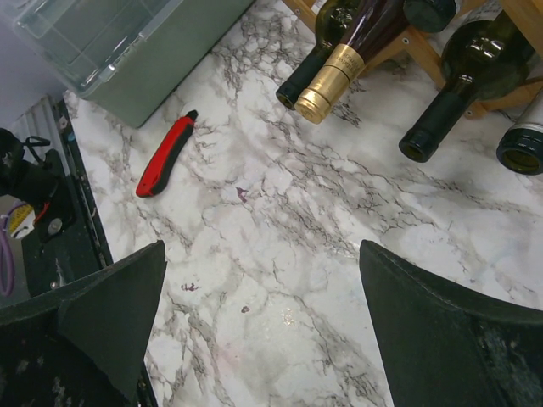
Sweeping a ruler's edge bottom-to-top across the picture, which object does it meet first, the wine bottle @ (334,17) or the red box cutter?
The red box cutter

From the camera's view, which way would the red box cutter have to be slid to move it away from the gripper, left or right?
Left

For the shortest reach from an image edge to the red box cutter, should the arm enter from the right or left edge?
Left

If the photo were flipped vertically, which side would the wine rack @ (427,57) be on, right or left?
Right

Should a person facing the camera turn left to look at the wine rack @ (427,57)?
Yes

